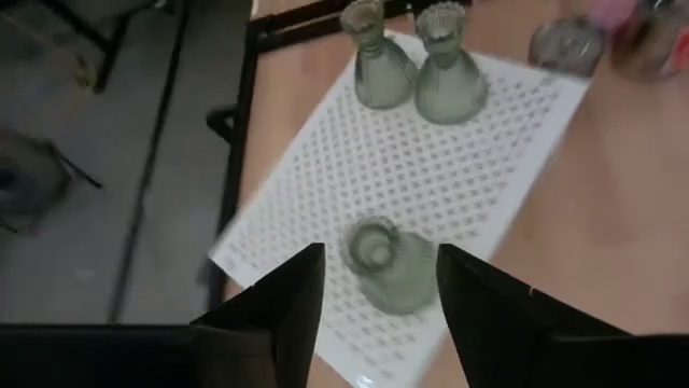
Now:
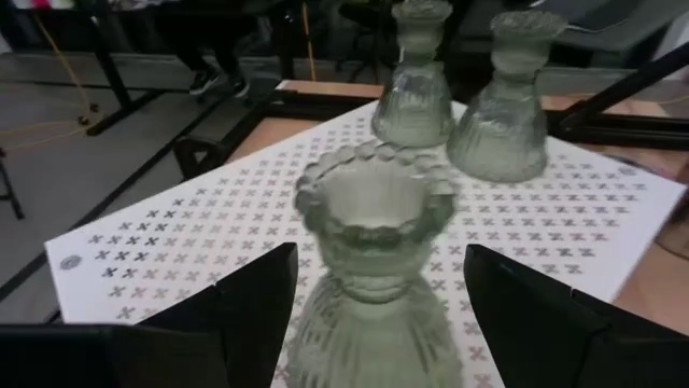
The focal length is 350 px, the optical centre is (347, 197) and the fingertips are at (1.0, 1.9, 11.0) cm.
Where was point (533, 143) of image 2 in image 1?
[474, 74]
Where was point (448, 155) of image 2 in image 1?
[417, 108]
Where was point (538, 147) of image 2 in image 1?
[479, 76]
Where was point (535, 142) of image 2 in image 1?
[475, 73]
